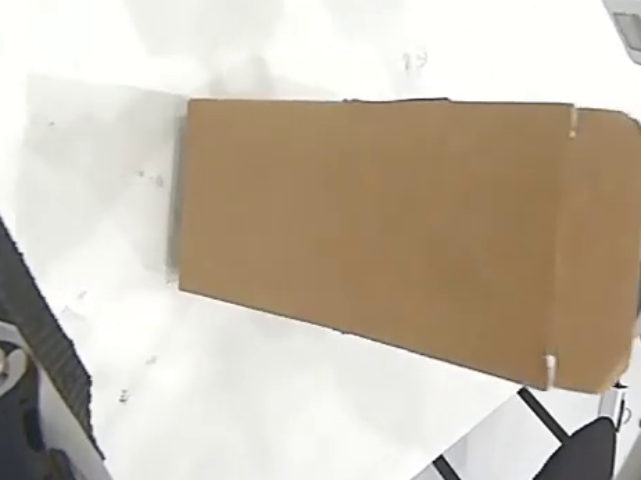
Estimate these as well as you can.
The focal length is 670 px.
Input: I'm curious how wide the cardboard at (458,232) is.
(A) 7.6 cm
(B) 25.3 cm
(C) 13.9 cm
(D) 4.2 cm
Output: A
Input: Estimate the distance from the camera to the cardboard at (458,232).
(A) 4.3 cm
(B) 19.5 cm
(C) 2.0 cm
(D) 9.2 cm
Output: B
